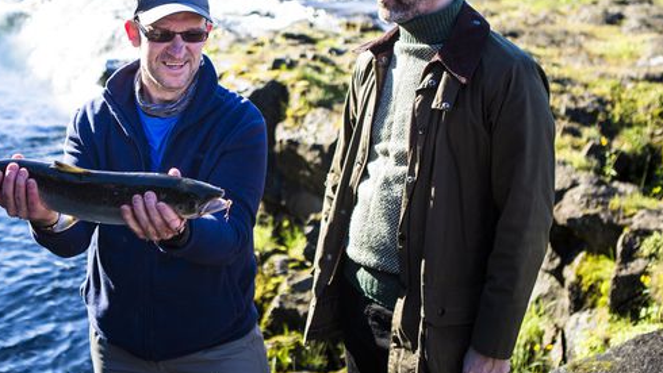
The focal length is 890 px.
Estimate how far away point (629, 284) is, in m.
5.48
